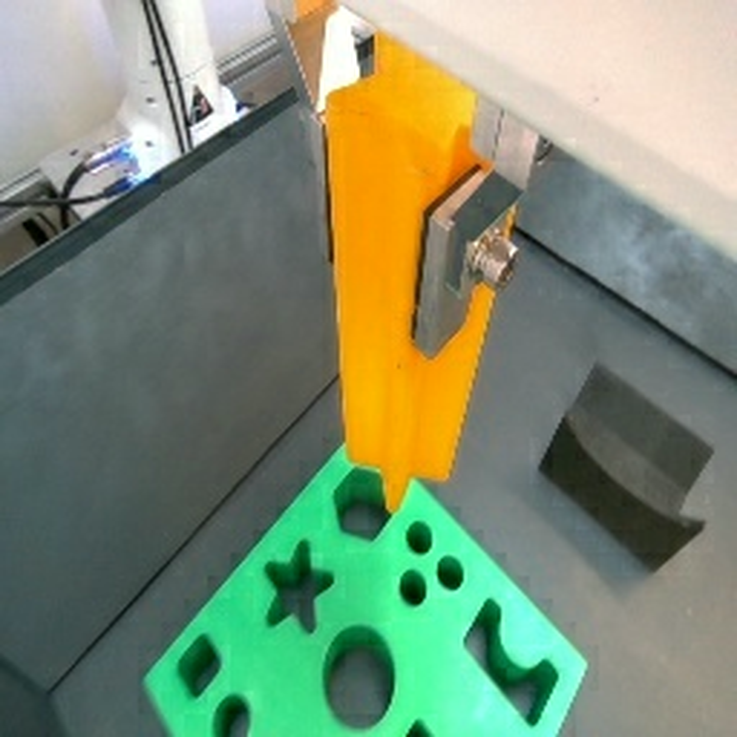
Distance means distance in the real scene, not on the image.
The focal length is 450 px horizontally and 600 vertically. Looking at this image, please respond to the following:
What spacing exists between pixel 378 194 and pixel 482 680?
295 millimetres

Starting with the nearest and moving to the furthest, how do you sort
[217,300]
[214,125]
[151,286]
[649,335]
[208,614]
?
[208,614], [151,286], [217,300], [649,335], [214,125]

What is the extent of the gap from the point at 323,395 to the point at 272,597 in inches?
7.40

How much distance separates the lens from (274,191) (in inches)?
18.17

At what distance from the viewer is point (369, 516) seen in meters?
0.428

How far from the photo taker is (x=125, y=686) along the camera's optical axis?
36.5 centimetres

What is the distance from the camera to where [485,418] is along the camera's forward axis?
484mm

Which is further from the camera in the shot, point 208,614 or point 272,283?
point 272,283

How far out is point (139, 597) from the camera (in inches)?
15.68

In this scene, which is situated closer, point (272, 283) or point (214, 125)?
point (272, 283)

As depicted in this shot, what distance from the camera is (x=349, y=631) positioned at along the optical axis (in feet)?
1.135

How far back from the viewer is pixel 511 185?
0.368 feet

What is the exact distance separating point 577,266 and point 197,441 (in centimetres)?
48.5

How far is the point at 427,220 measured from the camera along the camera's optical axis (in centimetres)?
12.2

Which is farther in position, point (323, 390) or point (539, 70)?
point (323, 390)

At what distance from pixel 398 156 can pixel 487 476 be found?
14.75 inches

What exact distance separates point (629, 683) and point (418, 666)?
0.184 metres

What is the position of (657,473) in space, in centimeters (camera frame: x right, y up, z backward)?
(29.7, -7.6, -44.5)

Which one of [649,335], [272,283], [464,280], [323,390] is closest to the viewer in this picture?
[464,280]

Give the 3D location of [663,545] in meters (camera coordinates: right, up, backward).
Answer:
(0.261, -0.112, -0.383)

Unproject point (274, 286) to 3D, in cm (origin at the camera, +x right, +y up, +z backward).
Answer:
(-8.7, 6.5, -46.2)

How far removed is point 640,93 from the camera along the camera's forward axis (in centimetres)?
6.1

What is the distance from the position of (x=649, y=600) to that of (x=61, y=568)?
1.641 ft
